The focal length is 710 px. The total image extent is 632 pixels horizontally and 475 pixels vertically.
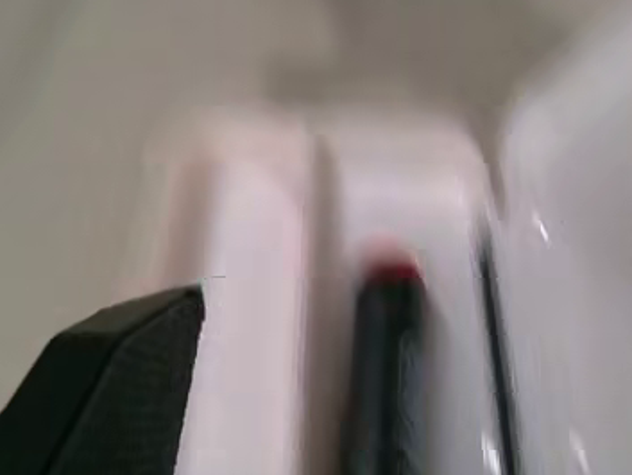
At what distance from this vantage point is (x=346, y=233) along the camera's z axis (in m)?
0.211

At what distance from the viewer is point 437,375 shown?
0.185 metres

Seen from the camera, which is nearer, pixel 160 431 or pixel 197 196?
pixel 160 431

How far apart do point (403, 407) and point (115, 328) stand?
11.3 centimetres

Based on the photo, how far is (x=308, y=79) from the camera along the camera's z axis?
25.1cm

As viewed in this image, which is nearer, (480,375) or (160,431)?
(160,431)

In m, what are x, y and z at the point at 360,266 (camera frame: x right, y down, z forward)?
(0.013, 0.008, 0.204)

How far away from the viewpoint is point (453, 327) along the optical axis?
0.633ft

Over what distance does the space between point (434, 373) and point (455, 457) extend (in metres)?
0.023

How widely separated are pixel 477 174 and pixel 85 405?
0.174m

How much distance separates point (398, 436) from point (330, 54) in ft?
0.476

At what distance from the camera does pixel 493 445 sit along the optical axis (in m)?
0.174

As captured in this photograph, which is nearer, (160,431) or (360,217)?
(160,431)

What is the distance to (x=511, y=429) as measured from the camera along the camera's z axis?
0.176 metres

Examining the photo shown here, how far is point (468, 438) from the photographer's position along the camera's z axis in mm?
175

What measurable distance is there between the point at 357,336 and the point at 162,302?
100 millimetres

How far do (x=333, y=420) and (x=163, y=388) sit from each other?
0.322ft

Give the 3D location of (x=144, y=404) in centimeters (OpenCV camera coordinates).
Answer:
(-1.9, 1.9, 8.1)

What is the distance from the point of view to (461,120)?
9.31 inches

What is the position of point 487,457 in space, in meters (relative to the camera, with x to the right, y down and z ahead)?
(0.043, 0.055, 0.172)

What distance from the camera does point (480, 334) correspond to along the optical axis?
0.192 meters
